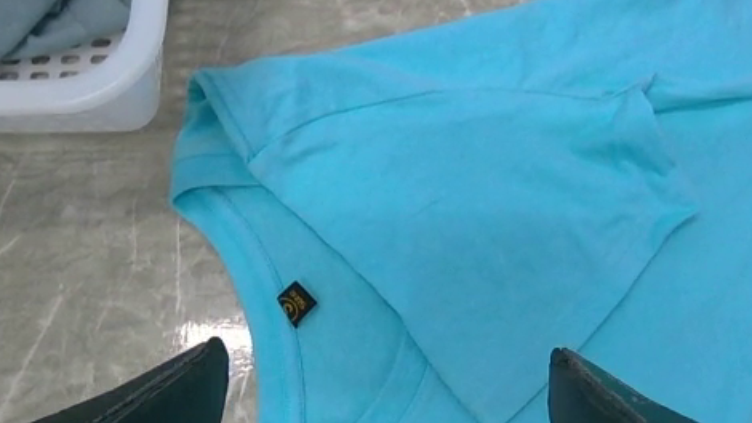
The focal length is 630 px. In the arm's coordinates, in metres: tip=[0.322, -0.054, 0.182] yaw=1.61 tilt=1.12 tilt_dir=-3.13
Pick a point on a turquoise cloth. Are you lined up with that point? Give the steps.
Turquoise cloth: pixel (660, 173)
Spot straight below the gripper: (379, 399)
Error right in the image: about 0.148 m
Error up in the image: about 0.121 m
Image right, in the arm's axes = (cos(yaw), sin(yaw)) = (cos(1.61), sin(1.61)) = (-0.039, 0.999)
Image up, in the arm's axes = (-sin(yaw), cos(yaw)) = (-0.999, -0.039)
Move = error right * image right + error up * image up = 0.148 * (-0.039, 0.999) + 0.121 * (-0.999, -0.039) = (-0.127, 0.143) m
Target = tip + move = (0.322, -0.054) + (-0.127, 0.143) = (0.195, 0.089) m
Distance to move = sqrt((-0.127)^2 + 0.143^2) = 0.191 m
Lined up (within 0.02 m)? 0.191 >= 0.02, so no
